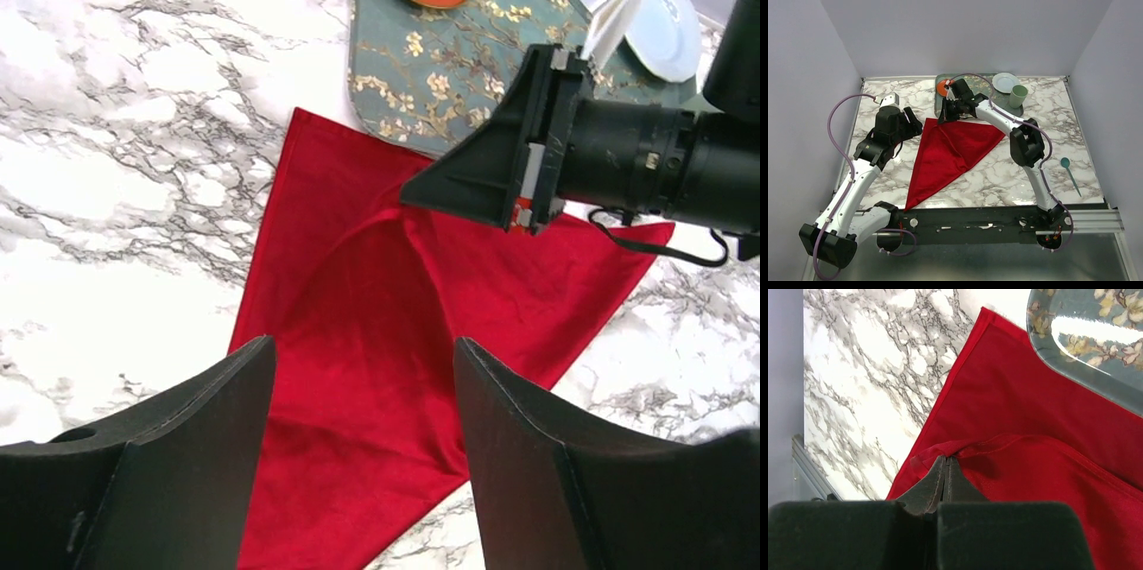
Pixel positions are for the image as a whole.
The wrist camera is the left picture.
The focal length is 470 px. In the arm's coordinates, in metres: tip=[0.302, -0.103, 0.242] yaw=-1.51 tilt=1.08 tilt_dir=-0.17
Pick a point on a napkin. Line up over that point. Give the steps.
Napkin: at (357, 272)
Where the gripper would land: (259, 357)
Offset right in the picture ≈ 0.076 m
Offset up in the picture ≈ 0.069 m
Picture right, in the arm's axes = (cos(yaw), sin(yaw)) = (cos(-1.51), sin(-1.51)) = (0.061, -0.998)
Picture up, in the arm's axes = (-sin(yaw), cos(yaw)) = (0.998, 0.061)
Move = offset right · picture right + offset up · picture up = 0.076 · (0.061, -0.998) + 0.069 · (0.998, 0.061) = (0.073, -0.072) m
New position = tip + move = (0.302, -0.103) + (0.073, -0.072) = (0.375, -0.175) m
Length of the move = √(0.073² + (-0.072)²) = 0.103 m
Lined up already (within 0.02 m)? 0.103 ≥ 0.02, so no
